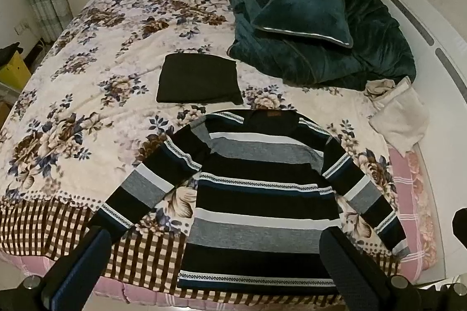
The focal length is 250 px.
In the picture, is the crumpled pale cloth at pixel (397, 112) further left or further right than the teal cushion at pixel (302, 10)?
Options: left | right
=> right
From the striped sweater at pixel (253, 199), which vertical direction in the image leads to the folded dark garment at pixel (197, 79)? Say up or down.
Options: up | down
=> up
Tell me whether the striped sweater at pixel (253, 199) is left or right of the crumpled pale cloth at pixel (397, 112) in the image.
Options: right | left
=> left
